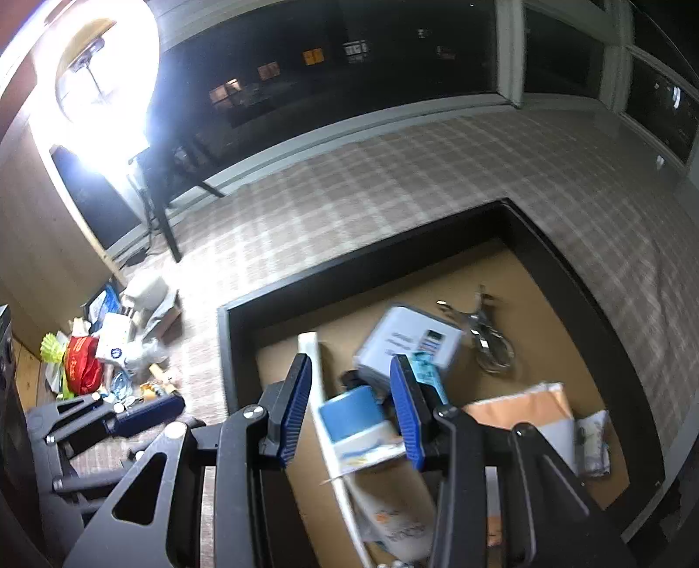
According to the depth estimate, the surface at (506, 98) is 0.465 meters from the camera.
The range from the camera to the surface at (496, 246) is 0.263 meters.
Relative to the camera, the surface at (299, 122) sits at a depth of 0.439 meters.
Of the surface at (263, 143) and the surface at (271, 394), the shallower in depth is the surface at (271, 394).
